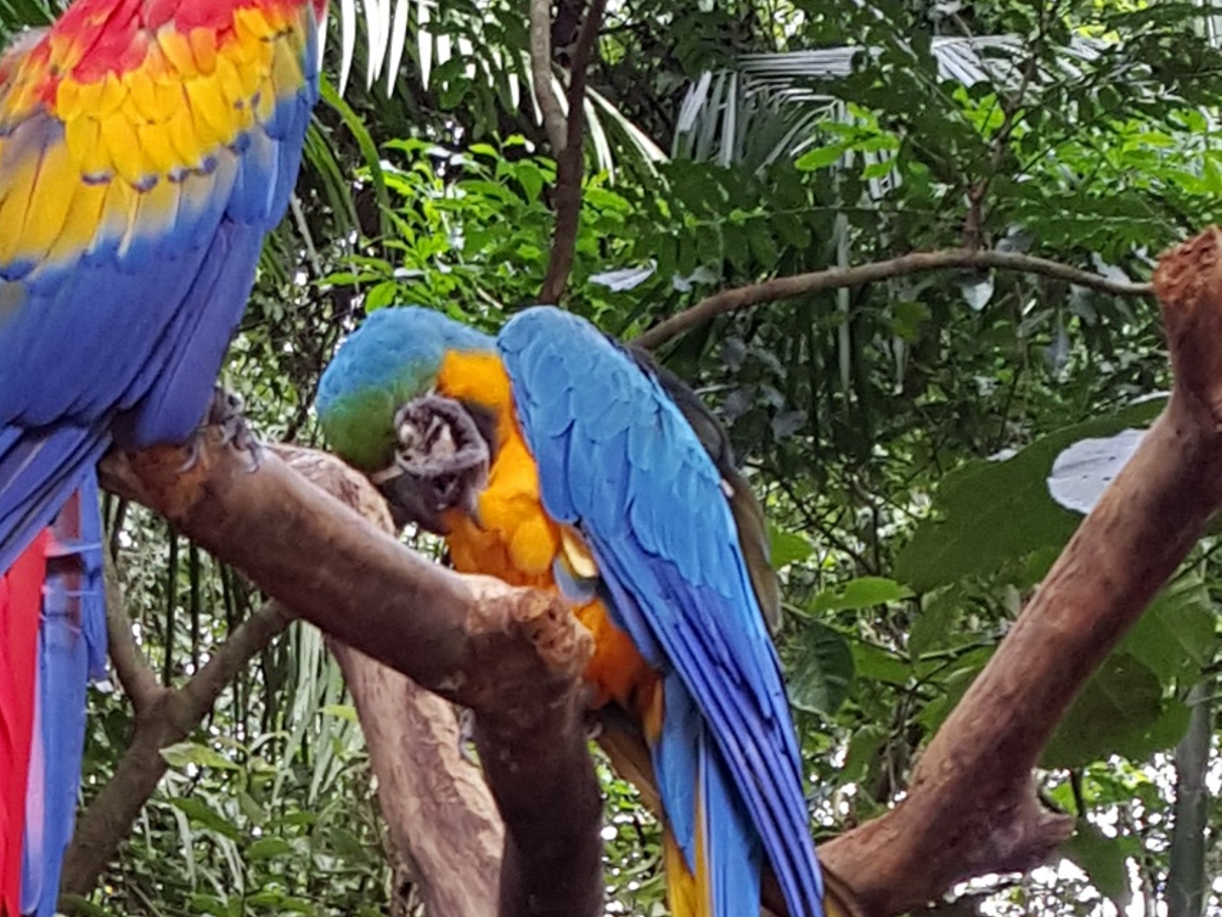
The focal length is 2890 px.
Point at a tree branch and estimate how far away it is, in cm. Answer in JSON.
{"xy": [875, 274], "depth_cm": 199.2}
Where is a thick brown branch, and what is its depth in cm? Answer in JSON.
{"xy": [190, 497], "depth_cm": 139.3}
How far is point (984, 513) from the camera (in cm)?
166.6
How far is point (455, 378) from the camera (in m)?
1.771
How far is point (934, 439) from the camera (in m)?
2.494
